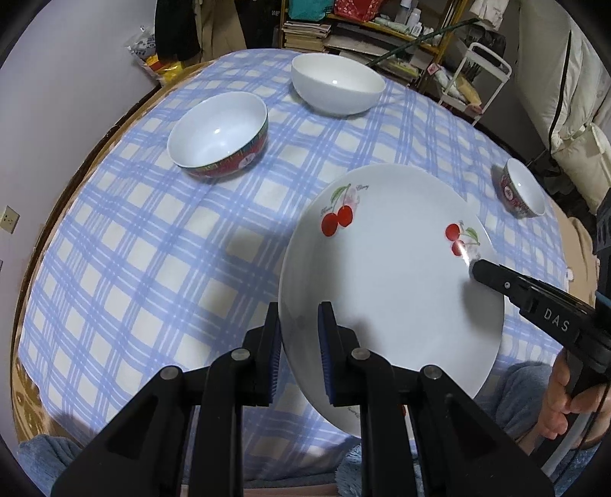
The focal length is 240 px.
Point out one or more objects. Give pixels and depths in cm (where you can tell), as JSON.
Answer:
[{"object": "red-patterned bowl", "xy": [218, 134], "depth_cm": 25.2}, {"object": "plain white bowl", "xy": [338, 82]}, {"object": "blue checked tablecloth", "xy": [134, 249], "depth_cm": 20.1}, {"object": "small patterned bowl", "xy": [523, 189]}]

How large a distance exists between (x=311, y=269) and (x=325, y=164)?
165 millimetres

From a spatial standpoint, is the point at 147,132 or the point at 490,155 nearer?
the point at 147,132

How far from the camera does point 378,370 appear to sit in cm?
6.7

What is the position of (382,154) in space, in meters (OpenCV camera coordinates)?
(0.100, -0.117, 0.266)

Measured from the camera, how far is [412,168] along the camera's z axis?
0.16 meters

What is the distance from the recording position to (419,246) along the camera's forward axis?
0.17m

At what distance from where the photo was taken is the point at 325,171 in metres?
0.25

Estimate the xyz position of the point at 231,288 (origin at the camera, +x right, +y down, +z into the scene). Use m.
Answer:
(-0.064, 0.036, 0.205)

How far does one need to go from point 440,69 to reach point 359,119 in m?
0.76

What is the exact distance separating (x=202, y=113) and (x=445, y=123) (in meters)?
0.42

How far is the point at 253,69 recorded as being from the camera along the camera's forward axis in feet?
1.09

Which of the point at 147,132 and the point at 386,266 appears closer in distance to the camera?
the point at 386,266

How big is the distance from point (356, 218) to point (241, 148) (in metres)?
0.12

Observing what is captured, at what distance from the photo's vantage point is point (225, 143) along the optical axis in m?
0.25

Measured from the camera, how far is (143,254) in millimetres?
200

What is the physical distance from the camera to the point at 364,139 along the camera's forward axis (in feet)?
0.91

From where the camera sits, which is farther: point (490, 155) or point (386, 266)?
point (490, 155)
